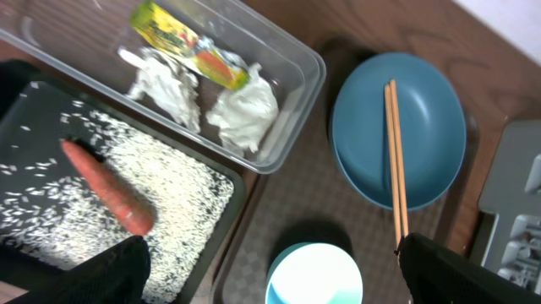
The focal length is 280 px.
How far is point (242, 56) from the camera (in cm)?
33.1
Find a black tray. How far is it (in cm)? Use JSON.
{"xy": [49, 97], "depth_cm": 29.4}
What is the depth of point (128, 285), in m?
0.086
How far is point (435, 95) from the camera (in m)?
0.384
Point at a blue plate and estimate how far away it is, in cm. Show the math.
Location: (433, 122)
Edge pixels: (336, 100), (461, 162)
Span in the image = √((461 - 336)² + (162 - 100)²) = 140 px
Physical span ≈ 19.1 cm
Distance = focal length × physical span / span in the image = 280 × 19.1 / 140 = 38.2 cm
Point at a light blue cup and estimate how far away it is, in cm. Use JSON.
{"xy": [314, 274], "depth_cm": 35.6}
